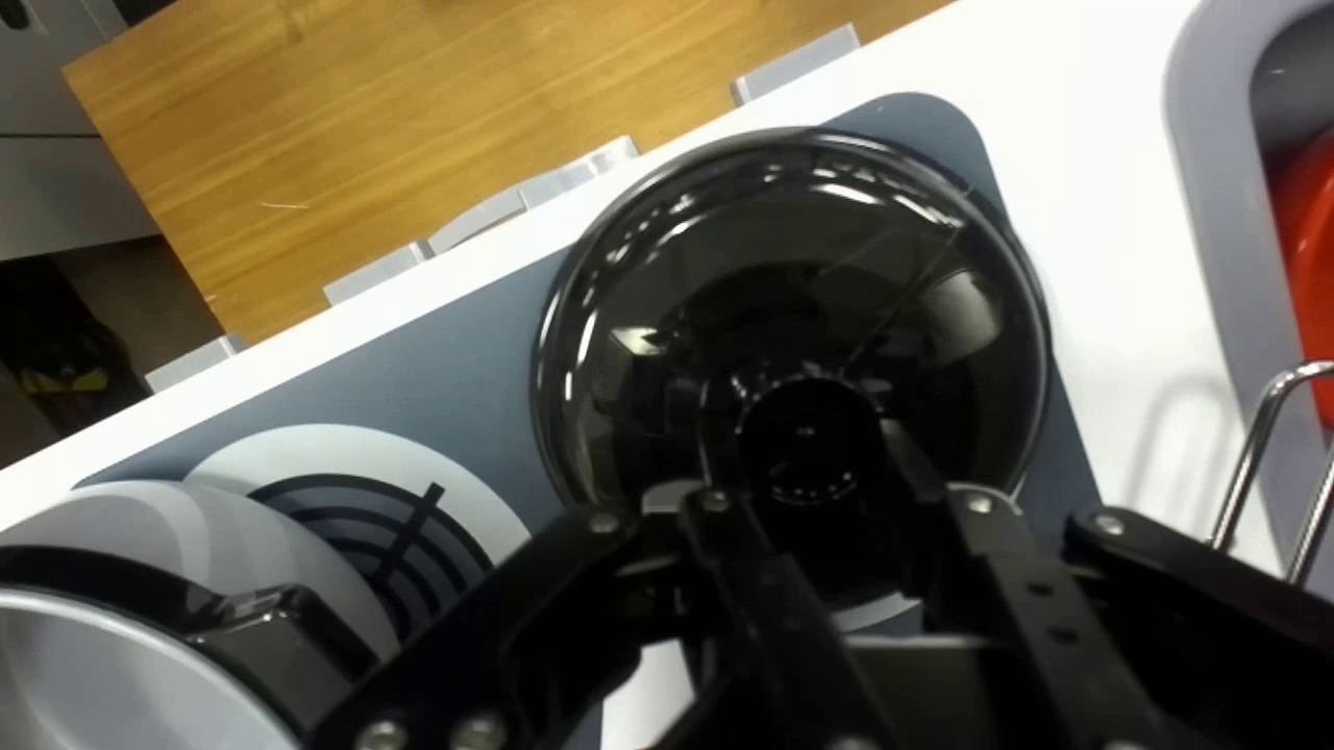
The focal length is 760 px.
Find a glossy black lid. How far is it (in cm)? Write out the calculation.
Pixel: (804, 261)
Edges: (544, 320), (1043, 314)
Size in the image = √((1043 - 544)² + (320 - 314)²) = 499 px
Real size ≈ 11.0 cm
Distance = focal length · real size / size in the image = 760 · 11.0 / 499 = 16.8 cm
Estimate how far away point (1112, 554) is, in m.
0.114
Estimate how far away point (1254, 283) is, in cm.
17.4
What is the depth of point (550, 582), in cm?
10.5
